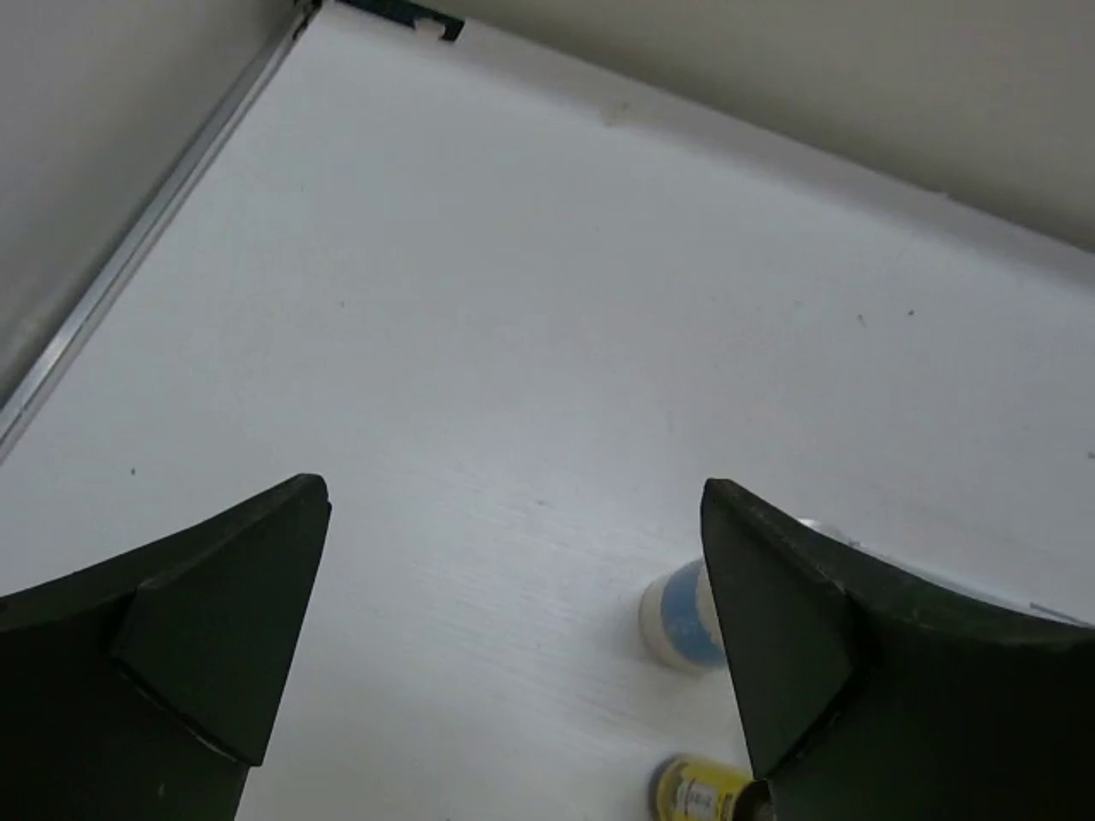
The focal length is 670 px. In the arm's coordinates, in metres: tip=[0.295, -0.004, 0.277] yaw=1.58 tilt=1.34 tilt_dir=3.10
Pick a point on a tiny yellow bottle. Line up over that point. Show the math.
Tiny yellow bottle: pixel (693, 787)
Going straight down, the gripper lands at: (431, 643)
Gap right in the image ≈ 0.129 m
Gap up in the image ≈ -0.070 m
Image right, in the arm's axes = (cos(yaw), sin(yaw)) = (cos(1.58), sin(1.58)) = (-0.009, 1.000)
Image up, in the arm's axes = (-sin(yaw), cos(yaw)) = (-1.000, -0.009)
Move = gap right * image right + gap up * image up = 0.129 * (-0.009, 1.000) + (-0.070) * (-1.000, -0.009) = (0.069, 0.130) m
New position = tip + move = (0.295, -0.004) + (0.069, 0.130) = (0.364, 0.126) m
Length of the move = sqrt(0.069^2 + 0.130^2) = 0.147 m
Lined up before moving (within 0.02 m)? 0.147 >= 0.02, so no
